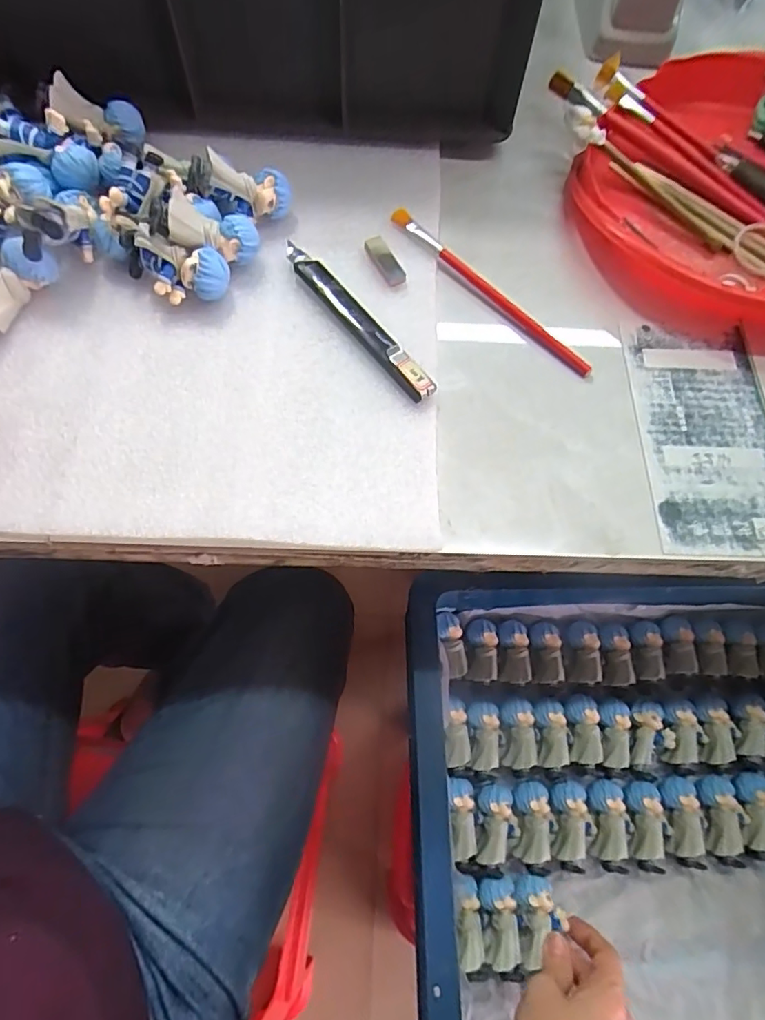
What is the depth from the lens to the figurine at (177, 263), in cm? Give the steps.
Edges: (129, 254), (229, 288)
Real size parallel to the image plane ≈ 6.2 cm
Size in the image = √((229 − 129)² + (288 − 254)²) = 106 px
Focal length ≈ 540 px
Distance = focal length × real size / size in the image = 540 × 6.2 / 106 = 31.6 cm
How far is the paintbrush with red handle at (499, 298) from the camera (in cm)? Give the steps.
Edges: (393, 213), (589, 377)
Real size parallel to the image plane ≈ 16.2 cm
Size in the image = √((589 − 393)² + (377 − 213)²) = 256 px
Distance = focal length × real size / size in the image = 540 × 16.2 / 256 = 34.2 cm
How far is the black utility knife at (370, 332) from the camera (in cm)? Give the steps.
Edges: (286, 246), (428, 397)
Real size parallel to the image plane ≈ 12.4 cm
Size in the image = √((428 − 286)² + (397 − 246)²) = 207 px
Distance = focal length × real size / size in the image = 540 × 12.4 / 207 = 32.3 cm
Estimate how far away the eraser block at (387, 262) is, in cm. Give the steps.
Edges: (369, 238), (400, 286)
Real size parallel to the image plane ≈ 3.7 cm
Size in the image = √((400 − 369)² + (286 − 238)²) = 57 px
Distance = focal length × real size / size in the image = 540 × 3.7 / 57 = 35.1 cm
